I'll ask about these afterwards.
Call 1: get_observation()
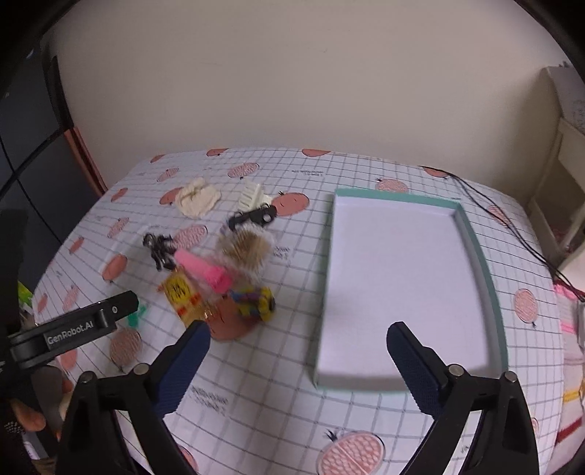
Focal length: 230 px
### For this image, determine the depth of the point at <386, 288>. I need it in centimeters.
26.4

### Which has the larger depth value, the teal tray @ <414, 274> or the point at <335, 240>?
point at <335, 240>

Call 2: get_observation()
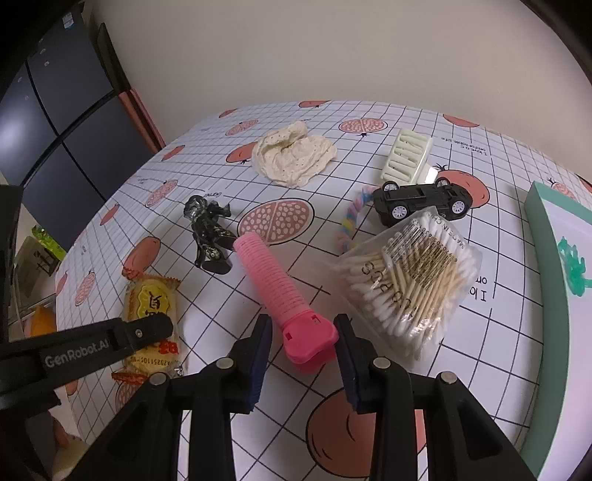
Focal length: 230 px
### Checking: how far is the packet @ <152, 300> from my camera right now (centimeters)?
14.8

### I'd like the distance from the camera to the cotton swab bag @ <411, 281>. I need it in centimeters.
10.9

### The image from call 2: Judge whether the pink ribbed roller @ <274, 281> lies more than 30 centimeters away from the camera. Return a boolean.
false

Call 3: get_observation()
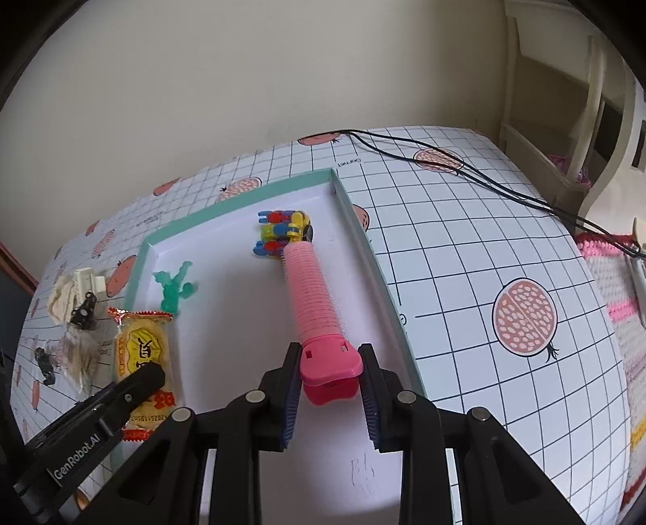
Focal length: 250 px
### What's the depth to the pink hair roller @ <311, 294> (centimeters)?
13.8

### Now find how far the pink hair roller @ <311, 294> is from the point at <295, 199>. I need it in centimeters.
14.2

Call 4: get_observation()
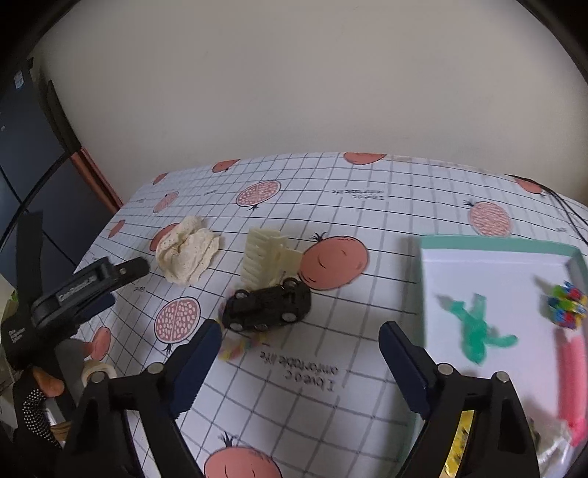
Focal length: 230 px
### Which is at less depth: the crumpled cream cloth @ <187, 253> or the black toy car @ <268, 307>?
black toy car

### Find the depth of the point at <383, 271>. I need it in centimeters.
19.7

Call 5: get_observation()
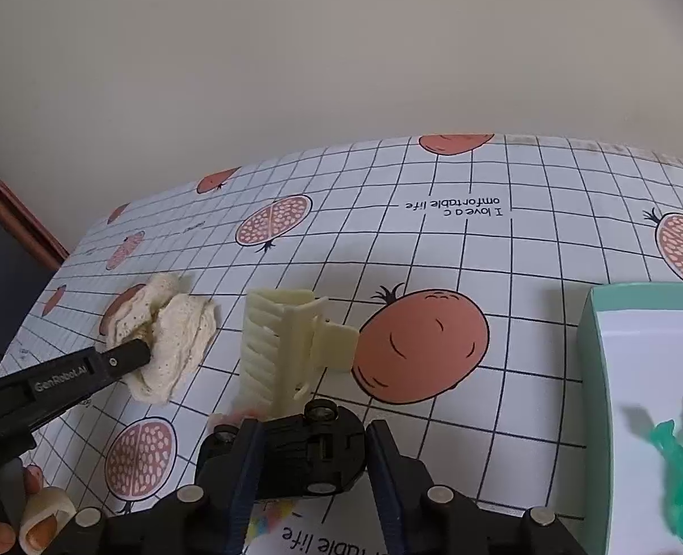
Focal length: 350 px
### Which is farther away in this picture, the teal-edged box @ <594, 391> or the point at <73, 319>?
point at <73, 319>

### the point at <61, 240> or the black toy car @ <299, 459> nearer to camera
black toy car @ <299, 459>

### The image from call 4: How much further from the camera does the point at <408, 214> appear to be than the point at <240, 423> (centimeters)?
8.6

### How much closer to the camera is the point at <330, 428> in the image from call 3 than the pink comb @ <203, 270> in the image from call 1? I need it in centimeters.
14.7

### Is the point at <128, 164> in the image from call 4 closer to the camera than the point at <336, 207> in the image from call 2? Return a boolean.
false

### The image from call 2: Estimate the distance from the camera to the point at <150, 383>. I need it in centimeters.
6.1

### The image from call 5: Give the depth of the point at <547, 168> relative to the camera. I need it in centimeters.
22.5

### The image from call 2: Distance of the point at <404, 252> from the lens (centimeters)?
11.5

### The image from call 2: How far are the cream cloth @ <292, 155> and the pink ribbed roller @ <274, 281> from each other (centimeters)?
14.2

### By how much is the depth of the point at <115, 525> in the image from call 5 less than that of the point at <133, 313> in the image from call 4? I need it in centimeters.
20.0

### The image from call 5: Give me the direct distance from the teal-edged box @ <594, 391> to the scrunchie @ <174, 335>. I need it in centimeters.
22.9

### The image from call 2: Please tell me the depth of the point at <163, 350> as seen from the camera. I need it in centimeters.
12.7

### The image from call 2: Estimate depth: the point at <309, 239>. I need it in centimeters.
18.2

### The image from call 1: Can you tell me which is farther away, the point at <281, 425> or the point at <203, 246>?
point at <203, 246>

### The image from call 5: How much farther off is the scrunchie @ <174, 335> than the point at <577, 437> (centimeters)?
9.5

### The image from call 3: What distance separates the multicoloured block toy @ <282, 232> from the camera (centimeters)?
17.8

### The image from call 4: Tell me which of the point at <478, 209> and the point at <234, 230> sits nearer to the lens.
point at <478, 209>

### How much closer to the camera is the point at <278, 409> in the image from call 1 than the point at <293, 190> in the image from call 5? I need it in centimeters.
12.7

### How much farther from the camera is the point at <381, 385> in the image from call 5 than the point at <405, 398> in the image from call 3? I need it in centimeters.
8.2

